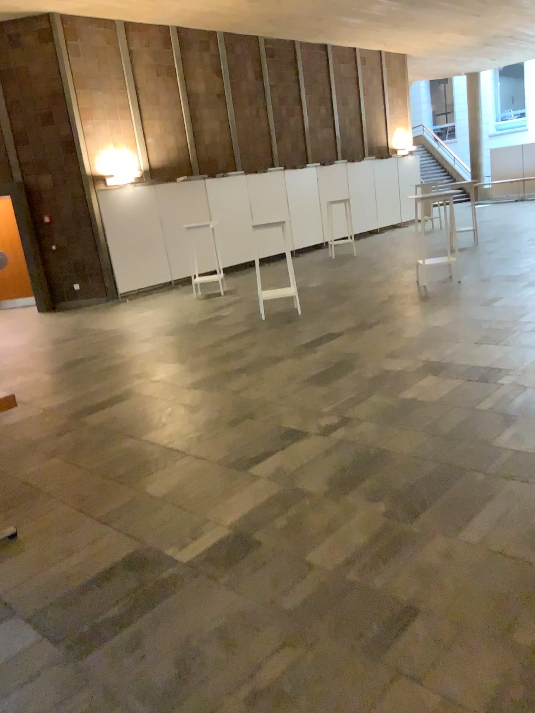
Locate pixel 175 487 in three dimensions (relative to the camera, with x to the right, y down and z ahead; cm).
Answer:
(-50, 77, 330)

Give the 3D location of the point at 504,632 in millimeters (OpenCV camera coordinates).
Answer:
(795, 948, 1989)

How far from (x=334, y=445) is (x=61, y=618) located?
5.84 ft

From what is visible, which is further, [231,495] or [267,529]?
[231,495]

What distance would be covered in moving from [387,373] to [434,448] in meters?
1.30

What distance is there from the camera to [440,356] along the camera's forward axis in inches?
189

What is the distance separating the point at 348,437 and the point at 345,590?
1.42 m

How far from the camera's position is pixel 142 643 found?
2.16 meters

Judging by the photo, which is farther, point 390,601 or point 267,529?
point 267,529

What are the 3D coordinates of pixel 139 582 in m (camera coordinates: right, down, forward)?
(-0.54, 0.99, 2.51)

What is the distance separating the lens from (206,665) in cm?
202

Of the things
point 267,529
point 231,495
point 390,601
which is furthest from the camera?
point 231,495

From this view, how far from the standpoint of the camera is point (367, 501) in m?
2.90

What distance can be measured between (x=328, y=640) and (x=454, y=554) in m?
0.68

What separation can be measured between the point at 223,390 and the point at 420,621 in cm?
289

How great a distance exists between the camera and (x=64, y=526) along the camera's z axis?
3.05m

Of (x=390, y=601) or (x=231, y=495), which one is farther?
(x=231, y=495)

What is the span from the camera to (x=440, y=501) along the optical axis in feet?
9.25

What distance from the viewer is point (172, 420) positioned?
4289mm

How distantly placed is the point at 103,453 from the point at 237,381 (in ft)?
4.50

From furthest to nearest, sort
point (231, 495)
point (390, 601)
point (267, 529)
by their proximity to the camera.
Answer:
point (231, 495)
point (267, 529)
point (390, 601)

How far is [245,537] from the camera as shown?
2738 millimetres

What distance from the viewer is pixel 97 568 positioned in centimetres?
265
